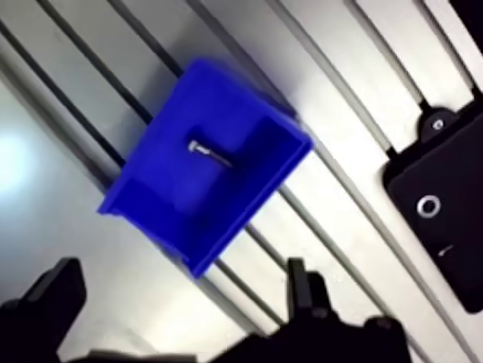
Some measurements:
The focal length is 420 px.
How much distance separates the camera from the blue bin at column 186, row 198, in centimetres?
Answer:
39.6 centimetres
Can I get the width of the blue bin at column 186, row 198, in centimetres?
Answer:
10.3 centimetres
